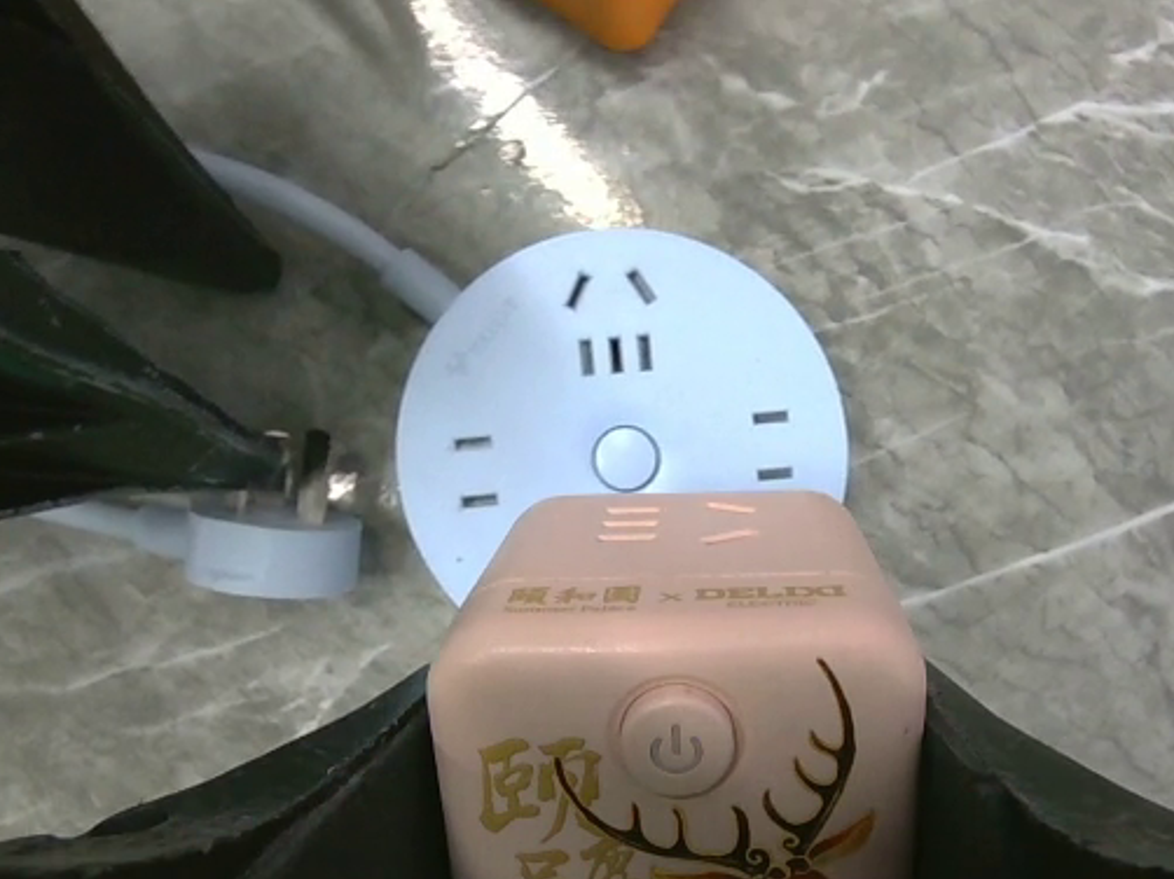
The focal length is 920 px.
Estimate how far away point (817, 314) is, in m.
0.233
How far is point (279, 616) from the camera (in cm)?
23.1
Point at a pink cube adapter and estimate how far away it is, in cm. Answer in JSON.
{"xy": [681, 760], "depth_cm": 10.1}
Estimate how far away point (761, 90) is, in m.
0.225
